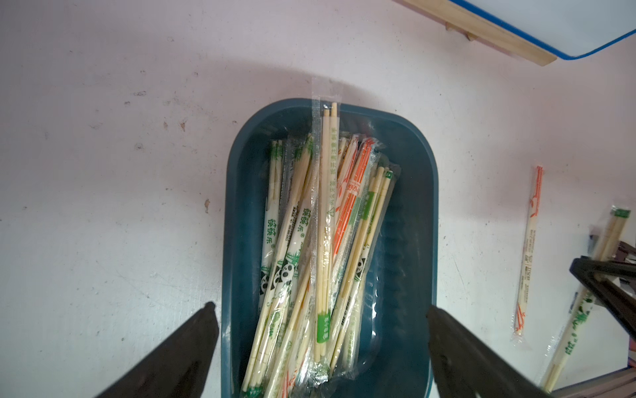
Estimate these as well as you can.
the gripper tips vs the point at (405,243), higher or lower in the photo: lower
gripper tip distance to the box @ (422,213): 143 mm
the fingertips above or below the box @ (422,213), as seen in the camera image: below
